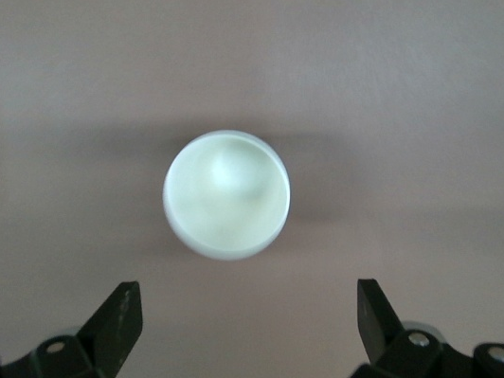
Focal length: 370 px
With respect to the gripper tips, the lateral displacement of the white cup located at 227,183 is 23 mm to the left.
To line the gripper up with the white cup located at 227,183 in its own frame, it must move 22 mm up.
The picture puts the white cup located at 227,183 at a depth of 281 mm.
